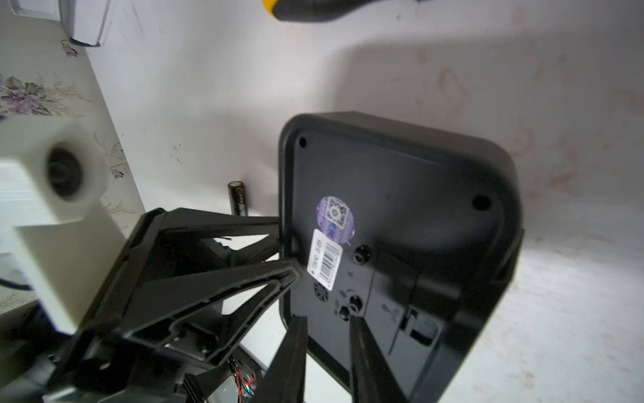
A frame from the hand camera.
Out of the round purple sticker located at x=335, y=217 and the battery located at x=236, y=198, which one is the farther away?

battery

Which of the spot at x=494, y=306 and the spot at x=160, y=296 is at the greater distance from the camera?

spot at x=160, y=296

checking depth order, the spot at x=443, y=178 or the spot at x=384, y=40 nearer the camera?

spot at x=443, y=178

Ranking the spot at x=473, y=318 and the spot at x=421, y=62 by distance from the camera, which comes out farther?

spot at x=421, y=62

Give me the range from the camera to the spot at x=151, y=251. Give it in mm. A rough figure will do. Number only.

122

